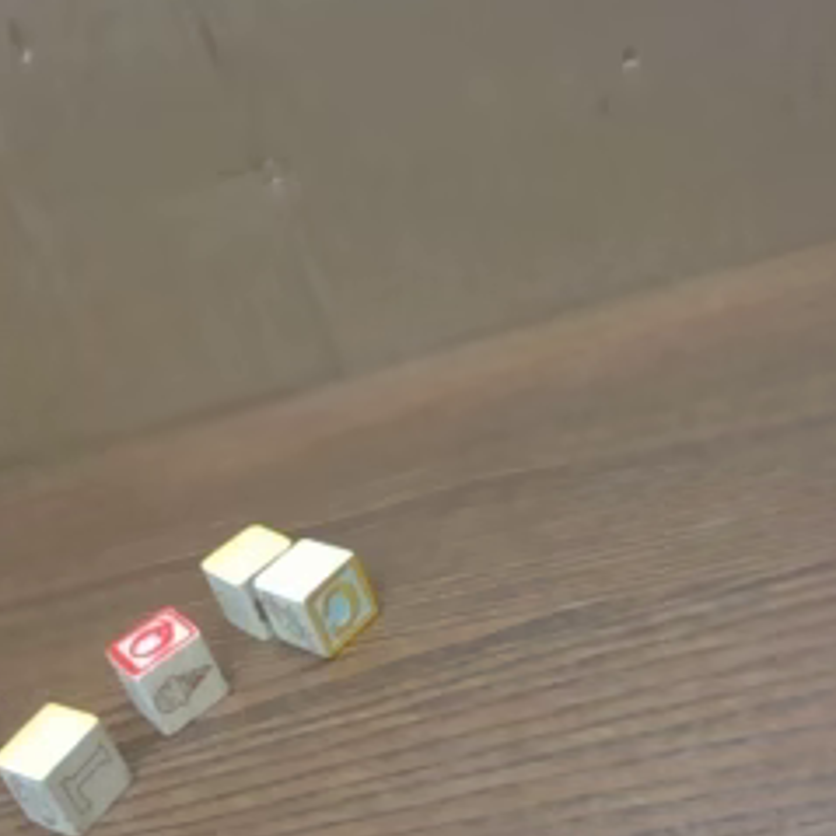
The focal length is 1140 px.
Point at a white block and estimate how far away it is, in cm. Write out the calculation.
Pixel: (61, 767)
Edge pixels: (23, 728), (105, 810)
Size in the image = sqrt((105 - 23)**2 + (810 - 728)**2) = 116 px
Physical size ~ 4.1 cm
Distance = focal length * physical size / size in the image = 1140 * 4.1 / 116 = 40.3 cm
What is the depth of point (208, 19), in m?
0.580
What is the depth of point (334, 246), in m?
0.626
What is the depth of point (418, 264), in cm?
62.1
